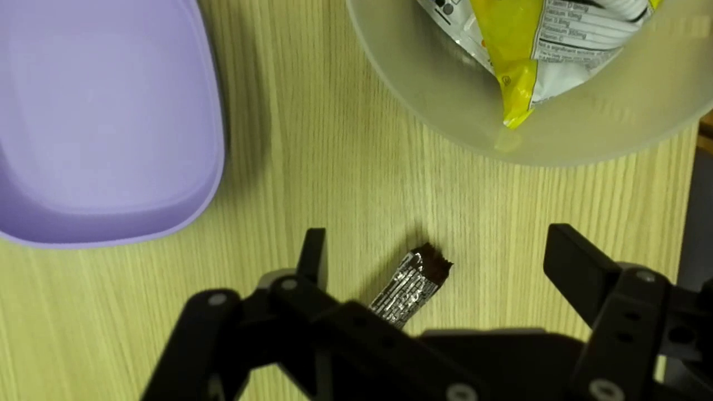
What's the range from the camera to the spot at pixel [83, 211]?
28.8 cm
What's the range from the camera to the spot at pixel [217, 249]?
29.6 cm
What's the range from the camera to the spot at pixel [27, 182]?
28.4 cm
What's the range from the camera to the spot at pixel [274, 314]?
10.9 cm
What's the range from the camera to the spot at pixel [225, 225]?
29.2 cm
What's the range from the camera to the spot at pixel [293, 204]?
28.7 cm
